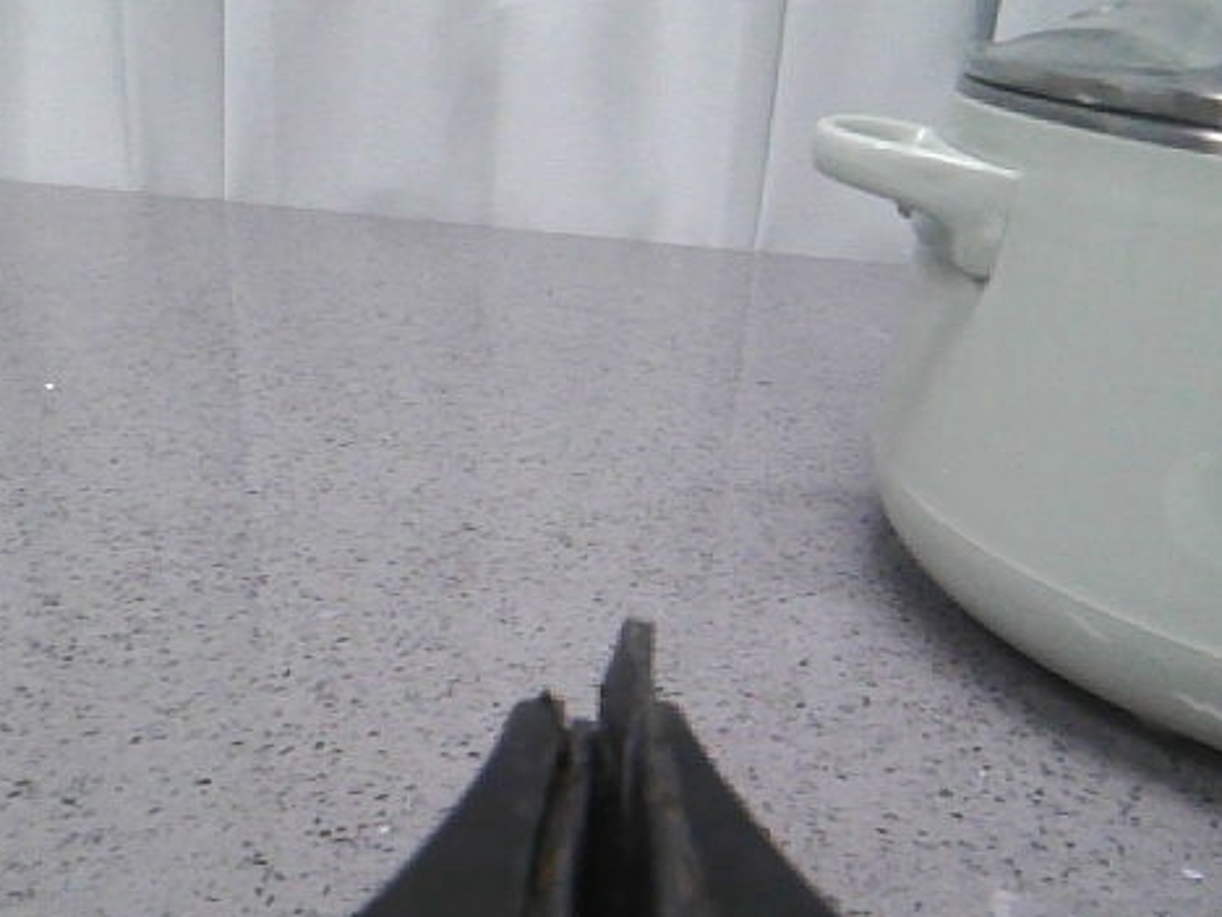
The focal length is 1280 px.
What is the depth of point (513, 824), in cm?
9.5
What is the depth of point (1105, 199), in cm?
26.5
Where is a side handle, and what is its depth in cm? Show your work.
Pixel: (889, 158)
Endpoints: (816, 134), (1003, 228)
Size in pixels = √((1003 − 816)² + (228 − 134)²) = 209 px
Actual size ≈ 5.2 cm
Distance from the camera = focal length × actual size ÷ size in pixels = 1280 × 5.2 ÷ 209 = 31.8 cm
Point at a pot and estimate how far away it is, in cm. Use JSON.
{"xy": [1163, 419], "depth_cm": 26.2}
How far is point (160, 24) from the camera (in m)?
0.730
